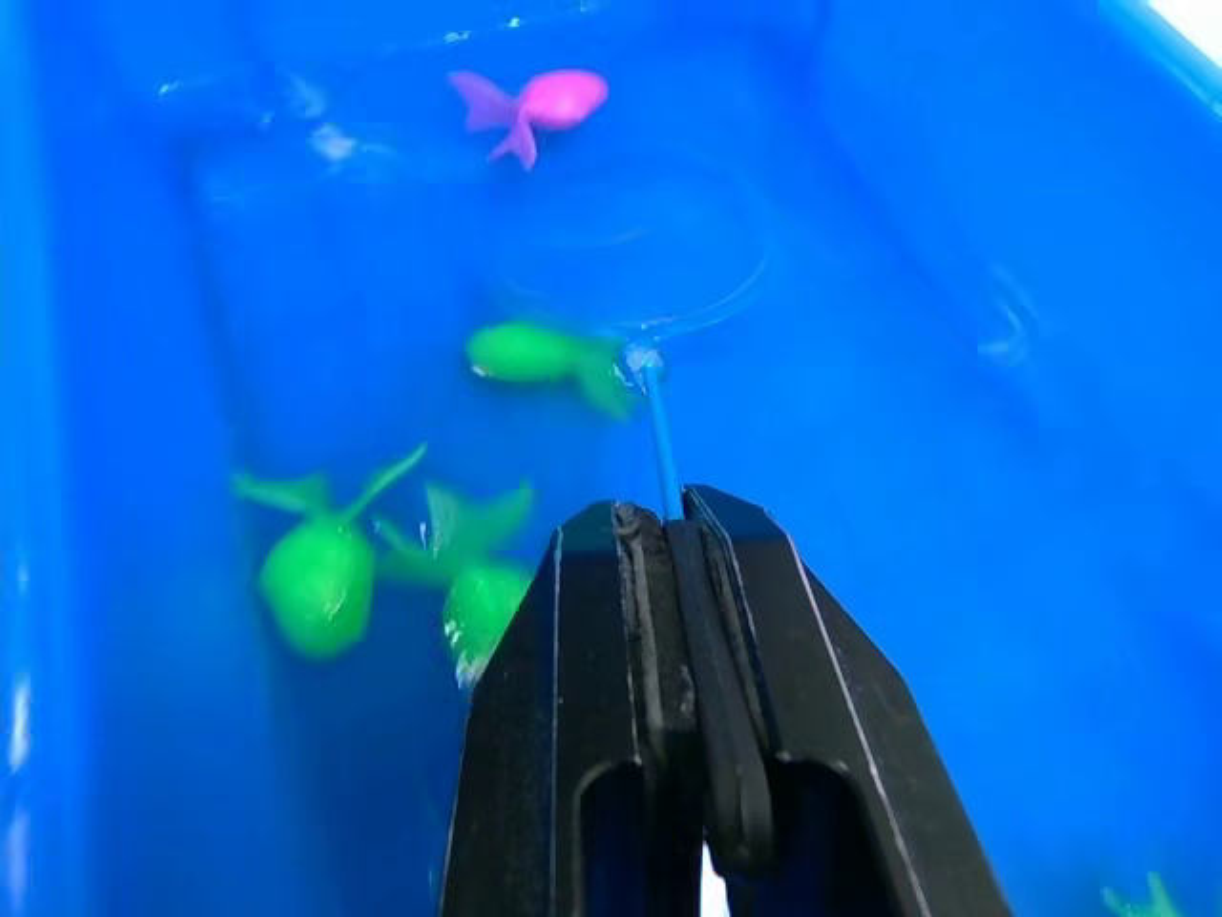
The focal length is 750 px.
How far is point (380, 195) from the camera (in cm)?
18.8
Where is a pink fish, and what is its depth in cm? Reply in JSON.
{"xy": [558, 100], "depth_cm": 19.5}
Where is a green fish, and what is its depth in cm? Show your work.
Location: (516, 352)
Edges: (476, 334), (627, 382)
Size in the image = sqrt((627 - 476)**2 + (382 - 334)**2) = 158 px
True size ~ 3.6 cm
Distance = focal length * true size / size in the image = 750 * 3.6 / 158 = 17.1 cm
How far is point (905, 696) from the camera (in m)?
0.062
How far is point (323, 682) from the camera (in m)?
0.126
